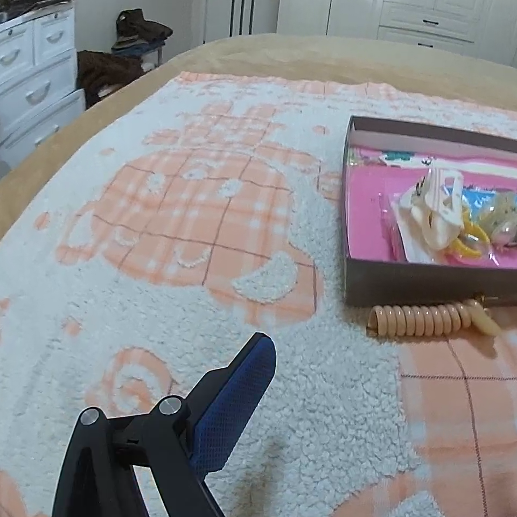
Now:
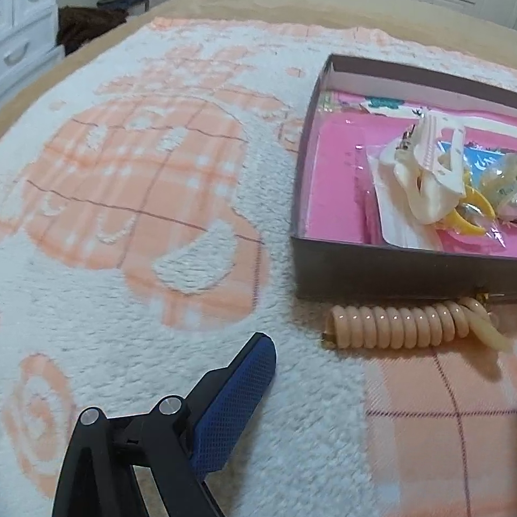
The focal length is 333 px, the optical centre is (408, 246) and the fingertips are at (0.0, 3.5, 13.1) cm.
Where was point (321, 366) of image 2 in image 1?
[367, 347]
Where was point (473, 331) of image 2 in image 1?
[474, 322]
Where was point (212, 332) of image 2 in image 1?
[285, 328]
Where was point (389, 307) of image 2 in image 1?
[413, 306]
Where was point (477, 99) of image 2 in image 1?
[476, 147]
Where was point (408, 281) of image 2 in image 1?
[426, 288]
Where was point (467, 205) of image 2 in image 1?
[468, 236]
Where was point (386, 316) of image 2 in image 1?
[412, 312]
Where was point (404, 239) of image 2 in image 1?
[421, 261]
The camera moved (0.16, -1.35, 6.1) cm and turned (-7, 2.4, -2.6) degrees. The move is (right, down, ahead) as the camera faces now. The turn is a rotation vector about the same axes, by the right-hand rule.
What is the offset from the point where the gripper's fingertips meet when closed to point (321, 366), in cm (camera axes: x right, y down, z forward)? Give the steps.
Match in image 1: (367, 347)
Lens distortion: large, but it mostly cancels out here
With the camera's turn undone = (367, 347) rotated by (7, -2.4, 2.6) degrees = (351, 302)
Disparity in y = 302 - 366 = -64 px
Pixels from centre = 302 - 246 = 56 px
Depth = (focal length * move down - pixels from centre * move ahead) / disparity = (333 * (-1.35) - 56 * 6.1) / (-64) = (-449.55 - 341.6) / (-64) = -791.15 / (-64) = 12.4 cm
Right of the camera: about -3.5 cm
Down from the camera: about 4.8 cm
Offset = (right, down, depth) - fingertips = (-3.5, 4.8, 12.4) - (0.0, 3.5, 13.1) = (-3.5, 1.3, -0.7) cm
Is that point where the fingertips would close? maybe
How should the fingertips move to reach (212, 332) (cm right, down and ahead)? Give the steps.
Match in image 1: (285, 328)
Lens distortion: too large to triangulate
Estimated depth: about 11.3 cm
Right of the camera: about -7.8 cm
Down from the camera: about 3.5 cm
Offset = (right, down, depth) - fingertips = (-7.8, 3.5, 11.3) - (0.0, 3.5, 13.1) = (-7.8, 0.0, -1.8) cm
Is that point where the fingertips would close? no
